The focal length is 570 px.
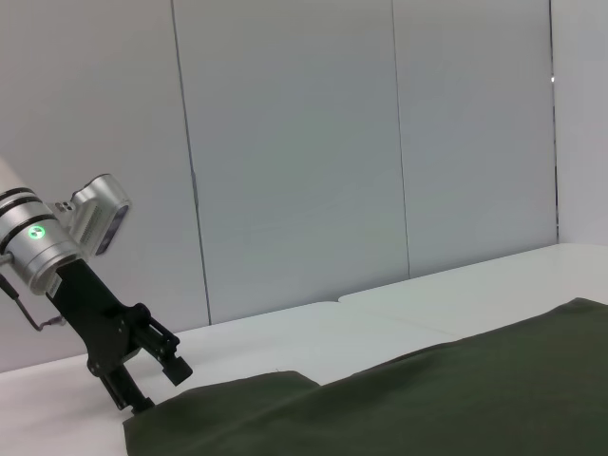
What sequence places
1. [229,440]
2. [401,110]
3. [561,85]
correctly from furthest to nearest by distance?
1. [561,85]
2. [401,110]
3. [229,440]

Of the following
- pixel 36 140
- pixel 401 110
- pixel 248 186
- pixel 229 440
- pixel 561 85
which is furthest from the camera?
pixel 561 85

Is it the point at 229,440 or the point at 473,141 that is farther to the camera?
the point at 473,141

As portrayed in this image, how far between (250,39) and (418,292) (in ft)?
1.561

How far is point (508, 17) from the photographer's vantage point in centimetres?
111.9

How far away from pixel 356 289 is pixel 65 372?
48.0cm

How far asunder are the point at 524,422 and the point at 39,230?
1.494 feet

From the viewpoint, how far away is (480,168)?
3.659 feet

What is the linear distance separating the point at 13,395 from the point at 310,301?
0.451 metres

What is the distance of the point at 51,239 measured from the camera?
0.536 metres

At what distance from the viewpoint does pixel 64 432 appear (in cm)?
53.4

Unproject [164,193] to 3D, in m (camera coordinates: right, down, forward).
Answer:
(-0.206, -0.052, 0.820)

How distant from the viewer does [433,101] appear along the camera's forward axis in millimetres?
1048

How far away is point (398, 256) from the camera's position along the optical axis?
1.038m

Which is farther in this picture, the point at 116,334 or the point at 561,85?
the point at 561,85

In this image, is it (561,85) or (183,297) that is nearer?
(183,297)

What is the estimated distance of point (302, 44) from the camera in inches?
35.90

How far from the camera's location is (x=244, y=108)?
2.859 ft

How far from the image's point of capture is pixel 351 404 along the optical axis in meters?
0.525

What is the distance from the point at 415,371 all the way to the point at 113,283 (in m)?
0.434

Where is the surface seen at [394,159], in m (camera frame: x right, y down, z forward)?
(0.150, -0.125, 1.017)

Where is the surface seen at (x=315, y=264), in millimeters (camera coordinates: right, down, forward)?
(10, 58, 951)

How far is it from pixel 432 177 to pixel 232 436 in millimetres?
703
